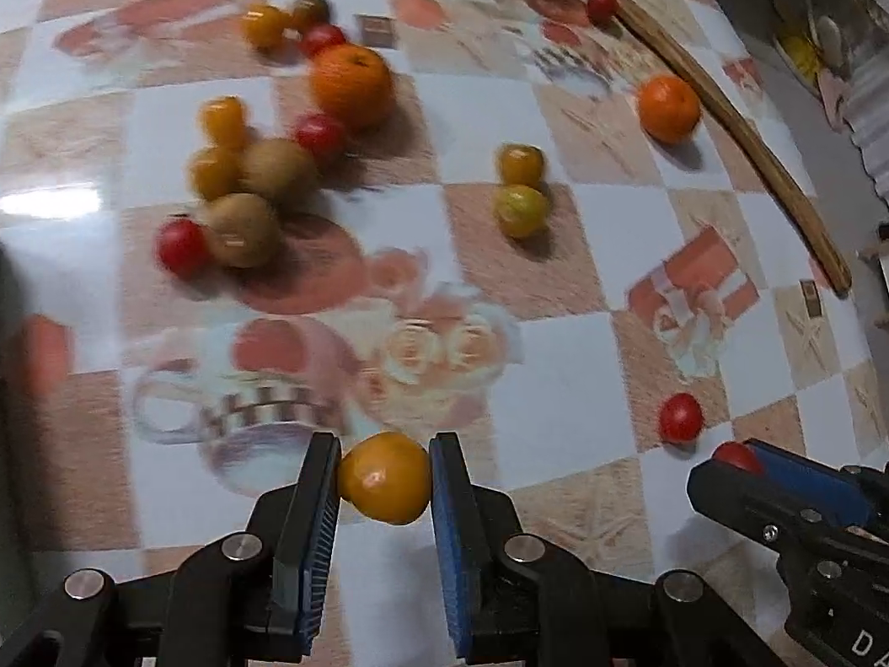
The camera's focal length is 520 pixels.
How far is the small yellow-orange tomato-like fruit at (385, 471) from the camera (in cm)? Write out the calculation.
Real size ≈ 2.0 cm
Edge pixels: (385, 431), (385, 523)
Size in pixels = 523 - 431 = 92 px
Depth = focal length × real size / size in pixels = 520 × 2.0 / 92 = 11.3 cm
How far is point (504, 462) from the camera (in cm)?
18.5
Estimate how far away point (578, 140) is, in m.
0.240
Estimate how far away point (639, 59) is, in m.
0.277
